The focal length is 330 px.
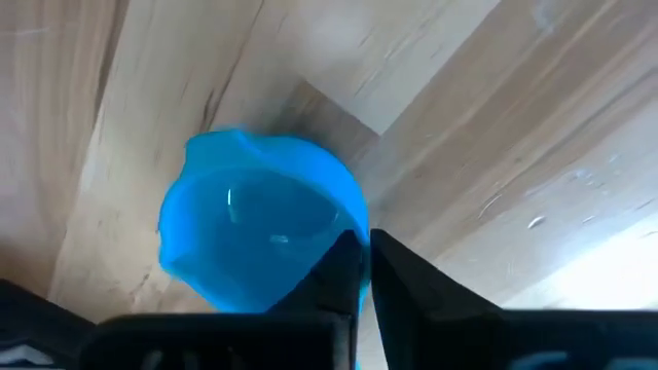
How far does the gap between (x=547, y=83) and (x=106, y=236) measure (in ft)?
0.655

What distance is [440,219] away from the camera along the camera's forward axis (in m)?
0.128

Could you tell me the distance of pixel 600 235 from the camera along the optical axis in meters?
0.120

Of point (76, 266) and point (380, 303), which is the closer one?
point (380, 303)

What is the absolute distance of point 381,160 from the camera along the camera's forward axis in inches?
4.71

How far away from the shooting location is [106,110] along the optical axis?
0.421ft

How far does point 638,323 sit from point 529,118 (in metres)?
0.083

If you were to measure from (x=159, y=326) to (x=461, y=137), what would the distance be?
101 mm

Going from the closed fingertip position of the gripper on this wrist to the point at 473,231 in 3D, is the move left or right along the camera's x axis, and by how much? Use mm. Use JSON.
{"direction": "right", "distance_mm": 43}

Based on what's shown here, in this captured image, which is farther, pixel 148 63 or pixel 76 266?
pixel 76 266

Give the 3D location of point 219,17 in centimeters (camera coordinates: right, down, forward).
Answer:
(-3.6, -5.3, 10.4)

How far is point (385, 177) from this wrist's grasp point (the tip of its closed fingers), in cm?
2.7

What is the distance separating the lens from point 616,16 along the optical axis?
0.087 m

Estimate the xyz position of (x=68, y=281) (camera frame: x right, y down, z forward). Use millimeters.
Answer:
(-156, 55, 192)

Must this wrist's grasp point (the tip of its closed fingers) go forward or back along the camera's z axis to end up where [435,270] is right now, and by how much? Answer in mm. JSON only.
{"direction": "back", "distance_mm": 34}

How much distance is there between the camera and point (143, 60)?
115mm

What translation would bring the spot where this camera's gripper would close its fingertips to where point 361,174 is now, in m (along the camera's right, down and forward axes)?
(-0.001, -0.023, 0.014)

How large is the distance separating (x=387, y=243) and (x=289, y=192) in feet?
0.146

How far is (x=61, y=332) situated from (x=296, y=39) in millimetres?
222

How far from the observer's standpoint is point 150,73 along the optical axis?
0.117m

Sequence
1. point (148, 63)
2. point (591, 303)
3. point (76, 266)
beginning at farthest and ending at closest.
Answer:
point (76, 266), point (591, 303), point (148, 63)

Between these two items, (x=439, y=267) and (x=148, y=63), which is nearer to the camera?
(x=148, y=63)

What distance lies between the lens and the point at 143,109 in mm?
125

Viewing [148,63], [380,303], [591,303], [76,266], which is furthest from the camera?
[76,266]

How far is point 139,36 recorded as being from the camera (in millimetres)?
111

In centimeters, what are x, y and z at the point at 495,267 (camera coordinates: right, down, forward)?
(6.5, 3.3, 13.5)

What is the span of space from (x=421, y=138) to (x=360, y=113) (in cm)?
2.2
